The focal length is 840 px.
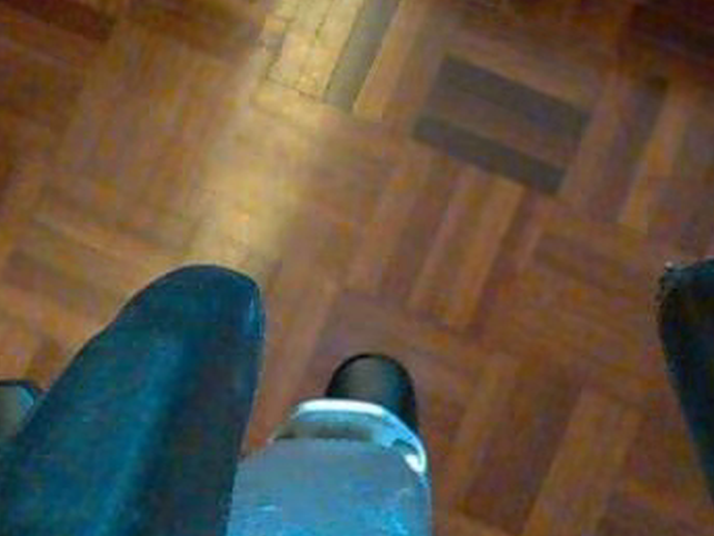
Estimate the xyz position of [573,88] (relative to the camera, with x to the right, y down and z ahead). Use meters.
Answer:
(0.173, -0.143, 0.648)

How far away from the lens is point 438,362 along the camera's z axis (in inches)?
25.67

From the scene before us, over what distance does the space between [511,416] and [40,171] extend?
1.381 feet

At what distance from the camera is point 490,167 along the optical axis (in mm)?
652

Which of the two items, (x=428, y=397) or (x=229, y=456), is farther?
(x=428, y=397)

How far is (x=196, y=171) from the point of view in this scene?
0.675 metres

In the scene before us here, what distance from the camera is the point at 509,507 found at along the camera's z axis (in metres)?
0.644

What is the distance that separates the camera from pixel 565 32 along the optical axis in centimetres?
64.8

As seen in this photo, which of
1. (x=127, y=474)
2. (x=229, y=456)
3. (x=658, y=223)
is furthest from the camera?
(x=658, y=223)

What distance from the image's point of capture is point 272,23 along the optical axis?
67.3 cm

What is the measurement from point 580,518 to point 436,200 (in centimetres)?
27.2

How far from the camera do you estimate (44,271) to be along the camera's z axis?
27.01 inches

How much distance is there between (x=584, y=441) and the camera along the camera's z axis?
63.8cm

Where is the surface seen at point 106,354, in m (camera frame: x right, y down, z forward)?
(-0.021, 0.007, 0.073)

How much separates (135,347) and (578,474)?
61.4 cm

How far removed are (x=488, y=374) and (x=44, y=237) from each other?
0.368m

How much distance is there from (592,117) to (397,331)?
0.230 m

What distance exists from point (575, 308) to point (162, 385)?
0.603 metres

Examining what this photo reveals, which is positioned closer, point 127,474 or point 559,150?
point 127,474

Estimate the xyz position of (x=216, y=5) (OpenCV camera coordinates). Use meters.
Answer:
(-0.112, -0.211, 0.677)

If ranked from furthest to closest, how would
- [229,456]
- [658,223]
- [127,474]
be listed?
[658,223]
[229,456]
[127,474]

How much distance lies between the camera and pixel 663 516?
62.9cm

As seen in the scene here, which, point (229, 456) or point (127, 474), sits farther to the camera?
point (229, 456)
